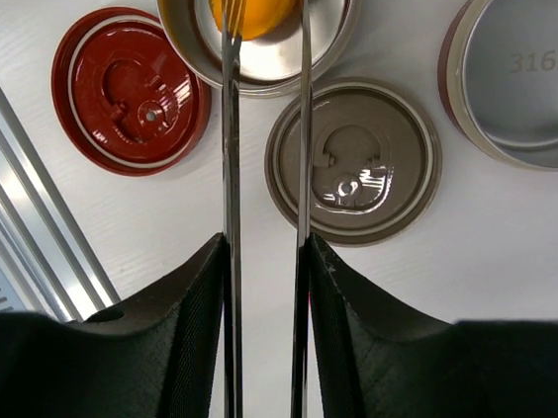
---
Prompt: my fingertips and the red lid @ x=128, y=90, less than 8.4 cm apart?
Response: No

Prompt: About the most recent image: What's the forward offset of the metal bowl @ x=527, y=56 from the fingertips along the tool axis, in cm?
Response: 12.7 cm

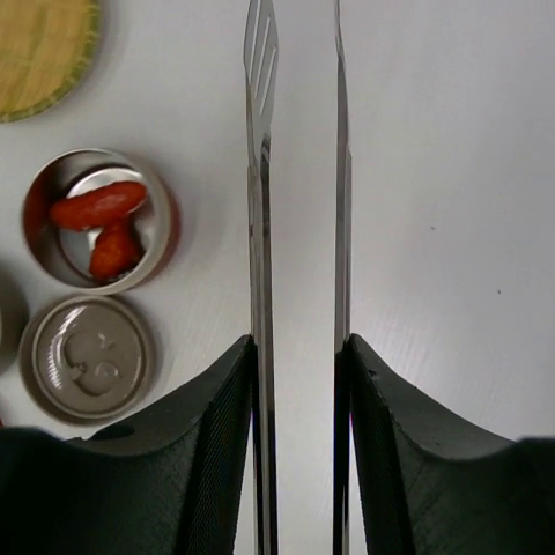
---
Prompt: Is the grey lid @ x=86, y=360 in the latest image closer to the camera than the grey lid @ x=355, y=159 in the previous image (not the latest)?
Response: No

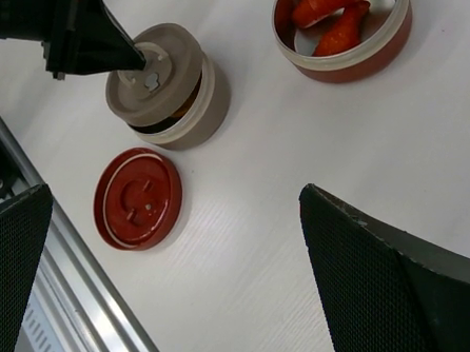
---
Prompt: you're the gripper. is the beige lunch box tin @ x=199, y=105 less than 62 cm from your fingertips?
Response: Yes

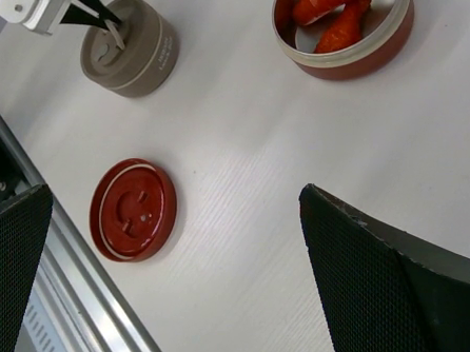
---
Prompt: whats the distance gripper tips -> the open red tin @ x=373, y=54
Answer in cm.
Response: 26.1 cm

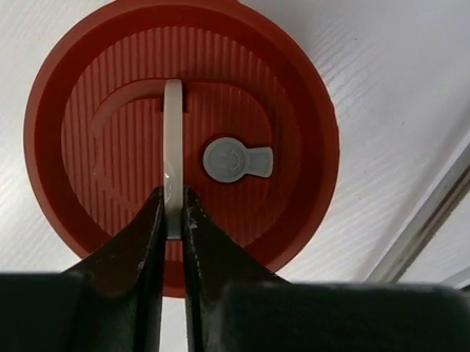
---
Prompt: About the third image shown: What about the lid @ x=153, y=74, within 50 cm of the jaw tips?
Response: Yes

